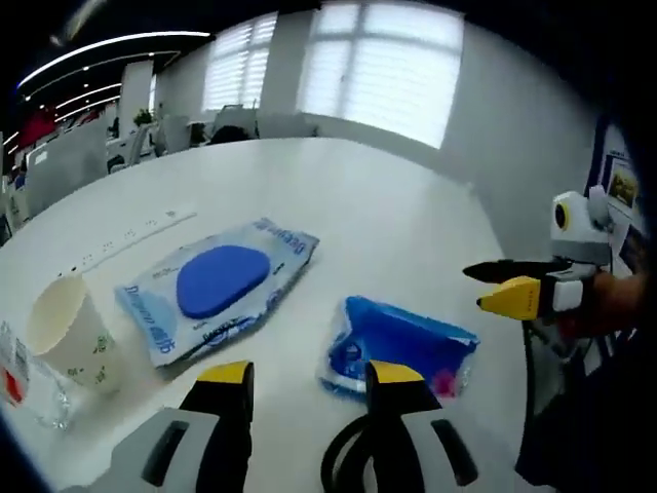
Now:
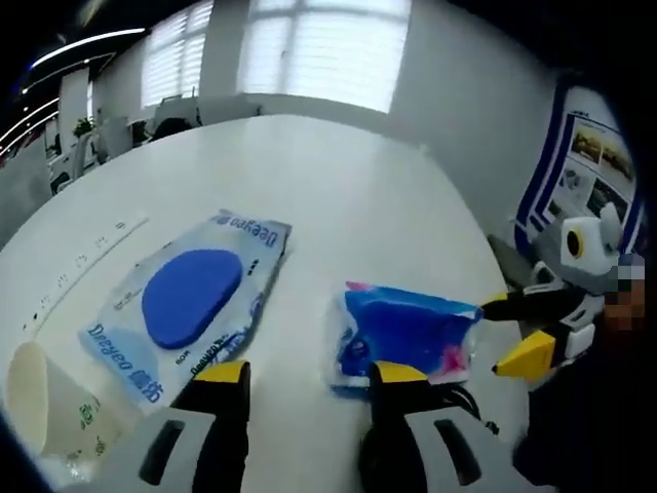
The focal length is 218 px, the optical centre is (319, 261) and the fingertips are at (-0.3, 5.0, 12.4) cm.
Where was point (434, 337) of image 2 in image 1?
[428, 357]
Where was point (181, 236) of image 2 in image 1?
[222, 232]
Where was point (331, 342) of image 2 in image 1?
[329, 342]
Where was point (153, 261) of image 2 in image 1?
[195, 247]
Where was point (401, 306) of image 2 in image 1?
[398, 320]
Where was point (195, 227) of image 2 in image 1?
[236, 227]
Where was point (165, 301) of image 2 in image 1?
[198, 280]
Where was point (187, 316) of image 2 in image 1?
[213, 295]
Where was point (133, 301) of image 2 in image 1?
[171, 274]
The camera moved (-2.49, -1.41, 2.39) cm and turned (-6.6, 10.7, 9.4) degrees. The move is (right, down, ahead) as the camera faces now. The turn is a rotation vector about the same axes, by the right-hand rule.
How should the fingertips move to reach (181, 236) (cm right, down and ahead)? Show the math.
In image 1: (222, 232)
Lens distortion: too large to triangulate
Depth: about 21.8 cm
Right of the camera: about -16.3 cm
Down from the camera: about -2.9 cm
Offset = (right, down, depth) - fingertips = (-16.3, -2.9, 21.8) - (-0.3, 5.0, 12.4) = (-16.0, -7.9, 9.4) cm
Would closing now pinch that exact spot? no
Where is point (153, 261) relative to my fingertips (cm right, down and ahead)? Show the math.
In image 1: (195, 247)
Lens distortion: too large to triangulate
Depth: about 18.4 cm
Right of the camera: about -17.8 cm
Down from the camera: about 0.0 cm
Offset = (right, down, depth) - fingertips = (-17.8, 0.0, 18.4) - (-0.3, 5.0, 12.4) = (-17.5, -5.0, 6.0) cm
Would closing now pinch that exact spot? no
